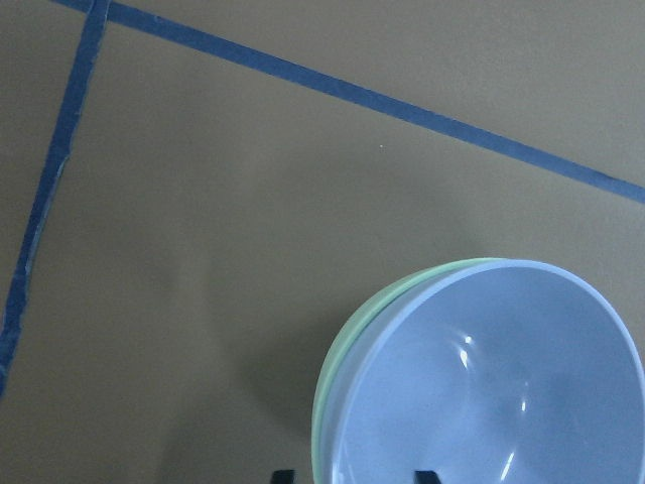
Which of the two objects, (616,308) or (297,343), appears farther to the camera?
(616,308)

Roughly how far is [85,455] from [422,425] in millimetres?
172

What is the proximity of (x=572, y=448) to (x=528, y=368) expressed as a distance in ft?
0.142

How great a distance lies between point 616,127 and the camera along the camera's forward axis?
0.287m

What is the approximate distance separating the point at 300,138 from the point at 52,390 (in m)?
0.176

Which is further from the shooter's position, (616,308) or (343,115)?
(616,308)

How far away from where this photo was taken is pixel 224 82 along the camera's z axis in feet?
0.778

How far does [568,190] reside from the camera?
28.2 cm

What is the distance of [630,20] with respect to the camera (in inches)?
11.23

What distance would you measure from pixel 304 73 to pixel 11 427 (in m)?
0.228

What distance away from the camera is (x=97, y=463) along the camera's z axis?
0.233 metres

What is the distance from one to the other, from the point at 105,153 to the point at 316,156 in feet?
0.344

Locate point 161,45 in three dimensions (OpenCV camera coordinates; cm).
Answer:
(-7.9, -9.8, 23.1)

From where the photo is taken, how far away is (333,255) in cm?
25.3

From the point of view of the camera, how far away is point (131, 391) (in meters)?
0.234

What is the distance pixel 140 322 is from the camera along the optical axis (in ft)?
0.767

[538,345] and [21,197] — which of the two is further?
[538,345]

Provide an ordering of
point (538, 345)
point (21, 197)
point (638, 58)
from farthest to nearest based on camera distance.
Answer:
point (638, 58) > point (538, 345) > point (21, 197)

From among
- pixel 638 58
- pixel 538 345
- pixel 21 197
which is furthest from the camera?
pixel 638 58

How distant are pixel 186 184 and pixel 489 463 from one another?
0.216m

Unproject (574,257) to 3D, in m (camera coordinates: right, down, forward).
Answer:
(0.153, 0.008, 0.284)

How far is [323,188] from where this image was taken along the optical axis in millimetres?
250

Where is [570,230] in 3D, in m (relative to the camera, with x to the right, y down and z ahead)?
(0.150, -0.008, 0.283)
